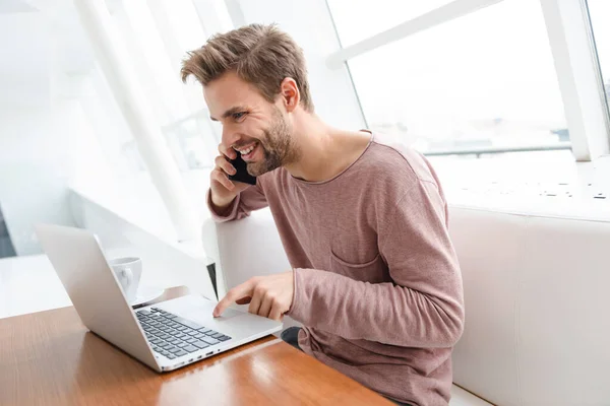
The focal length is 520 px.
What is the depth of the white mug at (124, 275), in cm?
104.5
